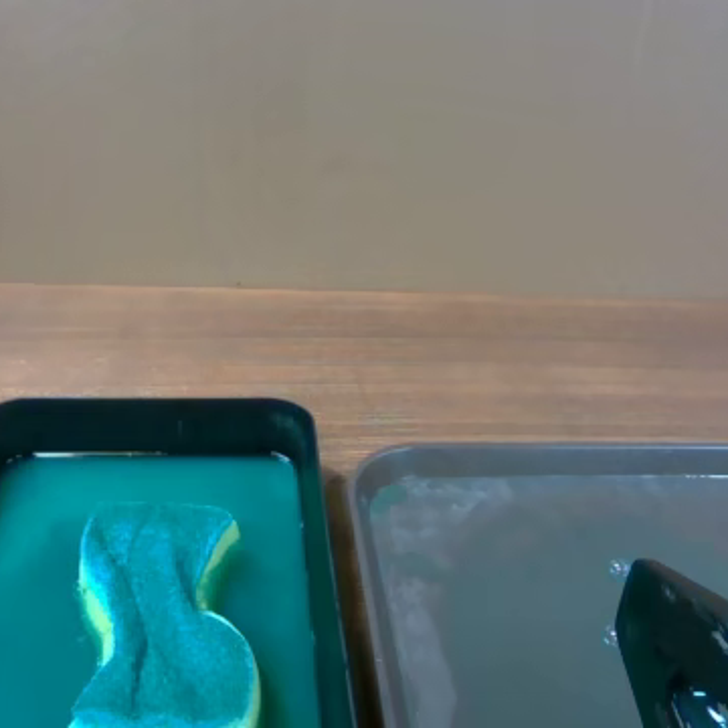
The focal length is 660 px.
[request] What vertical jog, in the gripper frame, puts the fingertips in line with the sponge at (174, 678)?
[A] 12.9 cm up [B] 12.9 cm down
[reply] B
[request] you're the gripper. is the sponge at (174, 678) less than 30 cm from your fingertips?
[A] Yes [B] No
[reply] A
